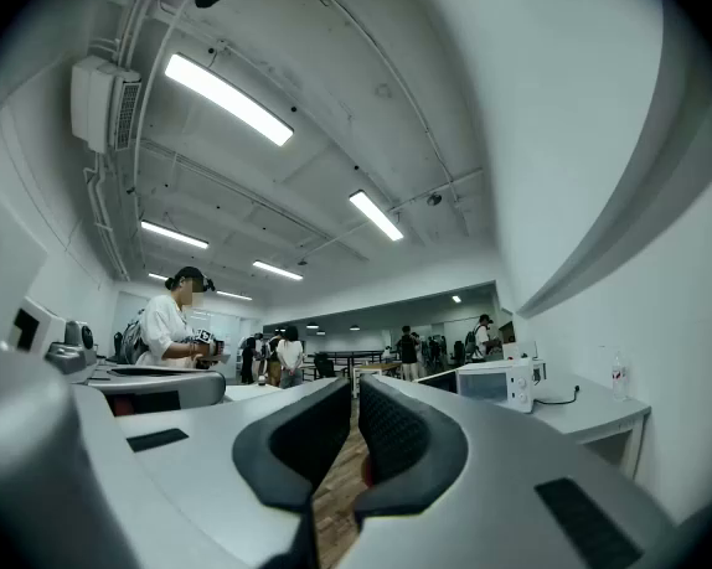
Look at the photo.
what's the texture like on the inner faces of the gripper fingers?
The inner faces are dark with a fine, bumpy grid-like texture.
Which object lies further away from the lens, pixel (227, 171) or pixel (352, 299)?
Pixel (352, 299).
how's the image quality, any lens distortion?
Yes, it's a wide fisheye view with strongly curved walls and dark corners.
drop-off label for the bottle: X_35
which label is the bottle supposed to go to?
The bottle should go to X_35.
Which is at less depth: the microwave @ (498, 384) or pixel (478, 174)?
The microwave @ (498, 384).
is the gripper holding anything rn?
No, nothing between the fingers
